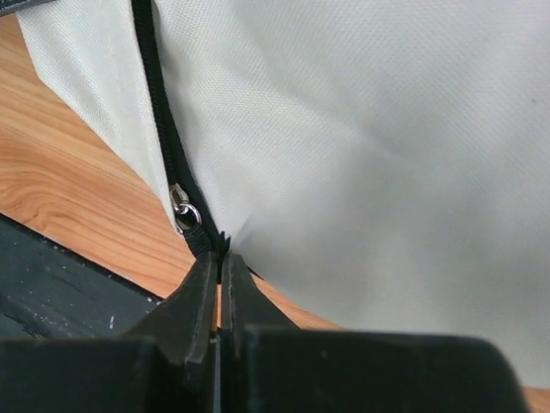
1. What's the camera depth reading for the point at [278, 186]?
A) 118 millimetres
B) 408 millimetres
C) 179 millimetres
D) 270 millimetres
C)
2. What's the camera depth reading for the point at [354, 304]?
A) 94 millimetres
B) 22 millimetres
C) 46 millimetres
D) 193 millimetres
D)
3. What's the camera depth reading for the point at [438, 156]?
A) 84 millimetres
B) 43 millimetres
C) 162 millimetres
C)
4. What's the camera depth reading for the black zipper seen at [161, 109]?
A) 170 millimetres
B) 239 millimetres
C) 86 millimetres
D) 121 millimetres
A)
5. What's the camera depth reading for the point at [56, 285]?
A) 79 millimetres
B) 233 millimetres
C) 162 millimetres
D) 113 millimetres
B)
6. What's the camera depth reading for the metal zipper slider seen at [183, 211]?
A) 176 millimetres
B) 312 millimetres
A)
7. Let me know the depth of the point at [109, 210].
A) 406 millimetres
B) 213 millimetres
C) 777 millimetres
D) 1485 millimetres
B)
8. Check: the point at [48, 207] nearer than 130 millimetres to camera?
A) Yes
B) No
B)
